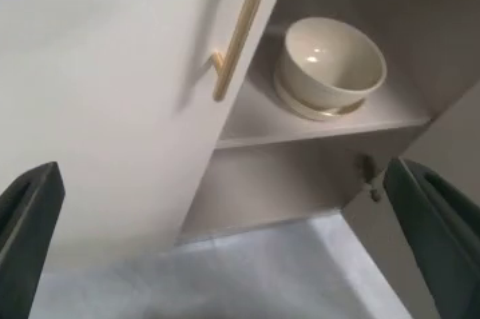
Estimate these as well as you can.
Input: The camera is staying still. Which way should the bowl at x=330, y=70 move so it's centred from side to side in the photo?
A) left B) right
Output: A) left
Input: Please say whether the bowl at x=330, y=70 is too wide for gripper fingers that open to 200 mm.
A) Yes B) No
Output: B) No
